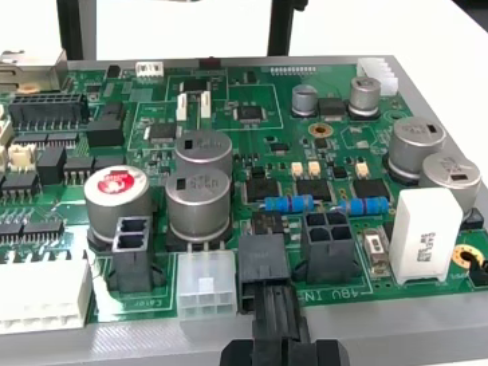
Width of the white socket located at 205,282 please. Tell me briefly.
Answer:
0.6 in wide.
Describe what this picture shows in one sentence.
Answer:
A green circuit board filled with silver cylindrical capacitors, chips, and black and white connectors sits in a grey frame, with a black gripper at the bottom edge.
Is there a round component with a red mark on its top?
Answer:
Yes, there is.
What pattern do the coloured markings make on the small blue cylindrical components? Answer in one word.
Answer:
Bands
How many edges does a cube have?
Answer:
12 edges
